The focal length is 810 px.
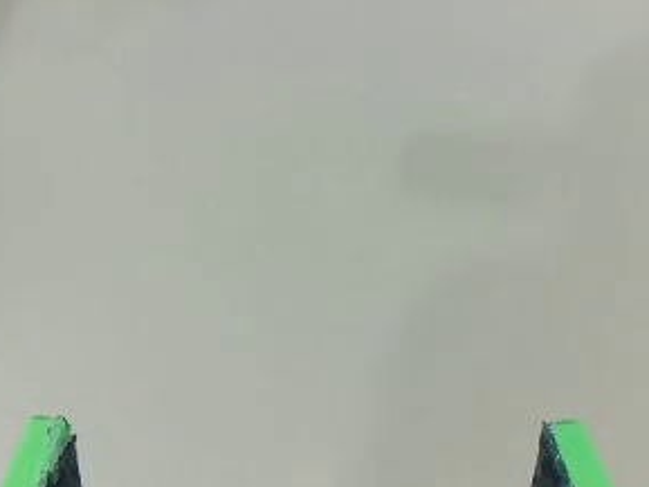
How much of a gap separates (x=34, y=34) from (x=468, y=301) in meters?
0.242

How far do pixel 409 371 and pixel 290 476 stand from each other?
2.96 inches

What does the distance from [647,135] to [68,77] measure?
28.1 cm

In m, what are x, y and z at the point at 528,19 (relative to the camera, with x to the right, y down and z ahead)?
(0.098, -0.108, 0.374)

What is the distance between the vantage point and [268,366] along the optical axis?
372 mm

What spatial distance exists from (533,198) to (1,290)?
256mm

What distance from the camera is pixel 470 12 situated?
0.372m

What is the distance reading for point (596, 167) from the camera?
14.79 inches

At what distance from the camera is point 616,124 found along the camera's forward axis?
37.6 centimetres

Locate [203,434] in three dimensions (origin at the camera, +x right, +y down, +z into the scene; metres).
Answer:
(-0.057, 0.089, 0.371)

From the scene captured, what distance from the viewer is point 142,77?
0.367 metres

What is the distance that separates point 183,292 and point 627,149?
22.3 centimetres

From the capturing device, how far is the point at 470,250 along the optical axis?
1.227 ft

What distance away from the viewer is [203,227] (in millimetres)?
369

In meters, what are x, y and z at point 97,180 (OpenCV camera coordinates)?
(-0.105, -0.029, 0.367)

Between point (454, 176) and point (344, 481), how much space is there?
0.500ft

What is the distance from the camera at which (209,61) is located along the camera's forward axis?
36.8 cm

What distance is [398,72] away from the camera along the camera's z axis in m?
0.371
